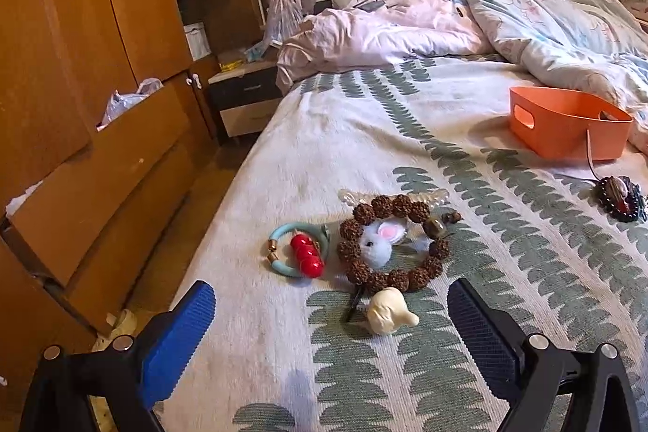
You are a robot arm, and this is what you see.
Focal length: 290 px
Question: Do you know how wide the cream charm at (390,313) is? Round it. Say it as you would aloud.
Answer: three centimetres

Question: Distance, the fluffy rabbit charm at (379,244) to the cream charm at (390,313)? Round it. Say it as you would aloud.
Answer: six centimetres

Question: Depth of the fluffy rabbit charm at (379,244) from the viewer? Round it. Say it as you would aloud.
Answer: twenty-four centimetres

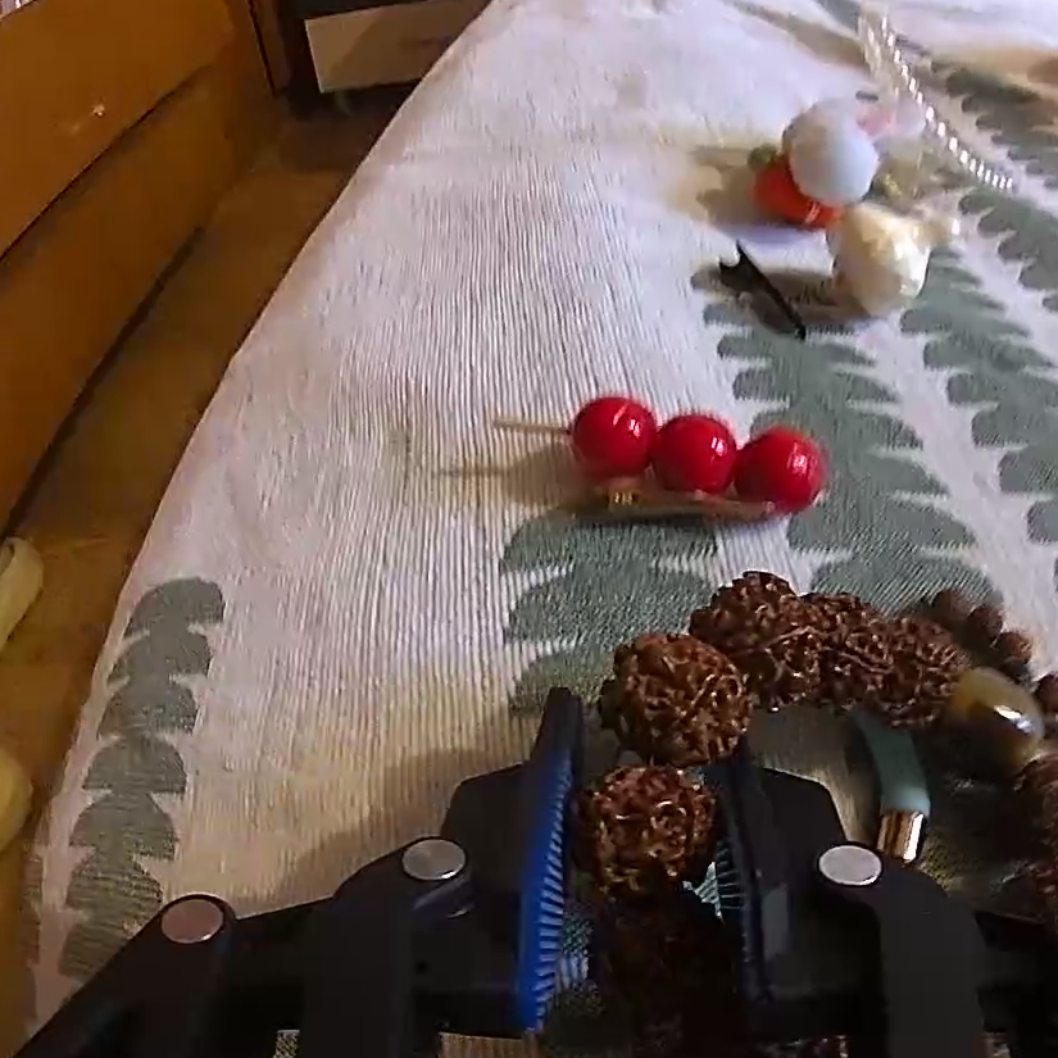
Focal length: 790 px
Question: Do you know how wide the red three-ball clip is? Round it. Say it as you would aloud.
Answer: two centimetres

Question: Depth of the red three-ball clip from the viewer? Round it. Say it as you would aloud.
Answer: sixteen centimetres

